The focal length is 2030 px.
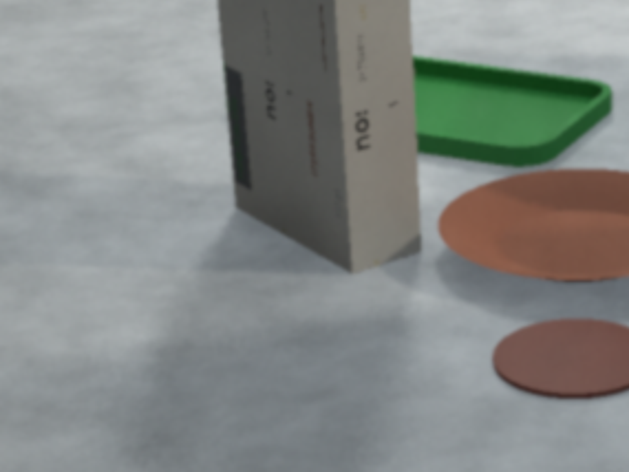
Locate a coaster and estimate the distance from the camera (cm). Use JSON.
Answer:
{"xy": [574, 358], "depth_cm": 124.7}

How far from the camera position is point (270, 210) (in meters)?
1.468

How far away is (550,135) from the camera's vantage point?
1567mm

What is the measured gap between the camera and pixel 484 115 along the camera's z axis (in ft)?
5.432

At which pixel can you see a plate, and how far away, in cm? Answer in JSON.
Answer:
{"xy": [579, 223], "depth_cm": 143.9}

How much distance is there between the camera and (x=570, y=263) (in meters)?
1.377

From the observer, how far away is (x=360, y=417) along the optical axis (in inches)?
47.40

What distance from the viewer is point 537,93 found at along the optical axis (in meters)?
1.697

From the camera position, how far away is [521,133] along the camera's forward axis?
5.295 ft
